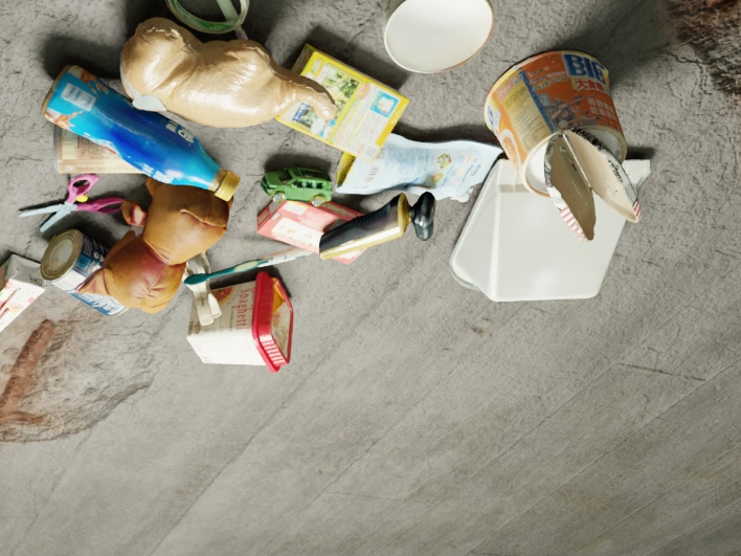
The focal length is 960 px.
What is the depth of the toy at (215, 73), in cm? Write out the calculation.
Opposite edges: (120, 55), (336, 111)
True span ≈ 23.1 cm
Span in pixels = √((336 - 120)² + (111 - 55)²) = 223 px
Distance = focal length × true span / span in pixels = 960 × 23.1 / 223 = 99.4 cm
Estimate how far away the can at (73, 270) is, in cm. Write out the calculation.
Opposite edges: (40, 261), (126, 310)
True span ≈ 12.6 cm
Span in pixels = √((126 - 40)² + (310 - 261)²) = 99 px
Distance = focal length × true span / span in pixels = 960 × 12.6 / 99 = 122.2 cm
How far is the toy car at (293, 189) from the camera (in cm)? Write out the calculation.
Opposite edges: (262, 178), (333, 192)
True span ≈ 8.8 cm
Span in pixels = √((333 - 262)² + (192 - 178)²) = 72 px
Distance = focal length × true span / span in pixels = 960 × 8.8 / 72 = 117.3 cm
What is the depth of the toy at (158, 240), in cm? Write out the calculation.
Opposite edges: (190, 186), (127, 307)
True span ≈ 16.6 cm
Span in pixels = √((190 - 127)² + (307 - 186)²) = 136 px
Distance = focal length × true span / span in pixels = 960 × 16.6 / 136 = 117.2 cm
